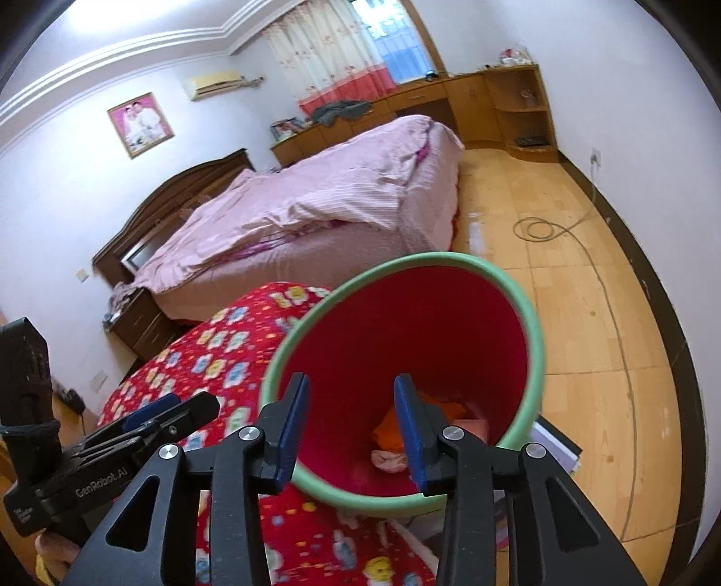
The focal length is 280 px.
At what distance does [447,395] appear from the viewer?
15.47 inches

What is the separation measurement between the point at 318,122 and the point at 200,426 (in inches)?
136.58

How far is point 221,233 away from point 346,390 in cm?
129.4

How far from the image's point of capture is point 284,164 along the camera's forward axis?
3.28m

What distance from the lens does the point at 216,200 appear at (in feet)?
7.26

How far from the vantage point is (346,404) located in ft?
1.14

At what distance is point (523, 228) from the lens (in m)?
1.16

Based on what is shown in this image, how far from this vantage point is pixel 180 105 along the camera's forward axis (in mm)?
1940

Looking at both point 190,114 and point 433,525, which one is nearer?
point 433,525

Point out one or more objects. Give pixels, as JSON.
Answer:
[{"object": "cable", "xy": [540, 227]}]

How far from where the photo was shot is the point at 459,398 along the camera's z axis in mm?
379

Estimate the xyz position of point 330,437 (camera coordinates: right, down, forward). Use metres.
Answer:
(-0.028, 0.147, 0.294)

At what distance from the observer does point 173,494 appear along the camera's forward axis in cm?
4.8

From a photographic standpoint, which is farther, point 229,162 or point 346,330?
point 229,162

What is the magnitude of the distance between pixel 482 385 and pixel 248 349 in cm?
31.5

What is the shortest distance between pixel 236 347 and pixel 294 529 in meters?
0.26

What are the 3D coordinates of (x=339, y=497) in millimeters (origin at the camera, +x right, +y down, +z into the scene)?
(-10, 122, 150)

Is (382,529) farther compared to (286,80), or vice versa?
(286,80)
